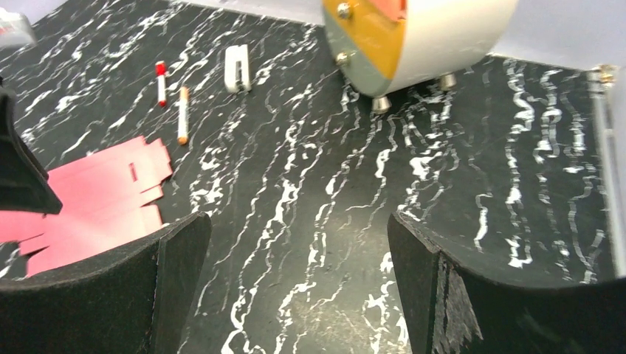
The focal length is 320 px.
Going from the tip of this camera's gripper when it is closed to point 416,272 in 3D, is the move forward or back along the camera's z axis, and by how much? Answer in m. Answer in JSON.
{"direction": "back", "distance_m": 0.039}

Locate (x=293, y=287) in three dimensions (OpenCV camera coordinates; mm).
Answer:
(-23, 123, 368)

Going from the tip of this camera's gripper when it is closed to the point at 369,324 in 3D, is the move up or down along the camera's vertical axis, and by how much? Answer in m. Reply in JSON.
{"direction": "down", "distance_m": 0.137}

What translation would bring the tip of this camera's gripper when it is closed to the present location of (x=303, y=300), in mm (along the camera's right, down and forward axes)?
(-4, 118, 210)

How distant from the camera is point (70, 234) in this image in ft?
1.361

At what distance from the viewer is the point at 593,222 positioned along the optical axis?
39.4 centimetres

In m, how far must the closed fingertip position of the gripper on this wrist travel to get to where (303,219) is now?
0.267

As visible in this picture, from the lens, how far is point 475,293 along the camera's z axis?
0.236 ft

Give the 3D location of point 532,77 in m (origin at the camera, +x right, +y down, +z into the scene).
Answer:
(0.373, -0.175, 0.539)

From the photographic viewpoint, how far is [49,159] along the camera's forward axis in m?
0.486

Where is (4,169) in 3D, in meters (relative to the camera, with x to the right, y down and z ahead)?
(-0.263, -0.009, 0.269)

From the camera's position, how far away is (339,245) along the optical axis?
1.288 feet

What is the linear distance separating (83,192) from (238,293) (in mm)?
279

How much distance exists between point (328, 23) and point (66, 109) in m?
0.471

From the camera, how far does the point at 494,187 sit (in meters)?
0.427

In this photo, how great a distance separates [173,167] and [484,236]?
1.420 feet

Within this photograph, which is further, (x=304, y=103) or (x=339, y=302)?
(x=304, y=103)

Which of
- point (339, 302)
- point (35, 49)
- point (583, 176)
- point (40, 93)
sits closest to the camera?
point (339, 302)

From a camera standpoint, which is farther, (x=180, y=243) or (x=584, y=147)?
(x=584, y=147)

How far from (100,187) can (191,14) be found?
0.447 meters

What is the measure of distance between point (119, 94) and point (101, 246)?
295 millimetres

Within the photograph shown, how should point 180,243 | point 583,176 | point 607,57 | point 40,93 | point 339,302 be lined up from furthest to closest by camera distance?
point 40,93
point 607,57
point 583,176
point 339,302
point 180,243

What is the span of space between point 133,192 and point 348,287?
0.323m

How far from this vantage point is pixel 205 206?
43.0 cm

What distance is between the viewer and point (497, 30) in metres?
0.412

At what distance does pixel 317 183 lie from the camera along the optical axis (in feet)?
1.454

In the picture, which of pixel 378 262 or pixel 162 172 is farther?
pixel 162 172
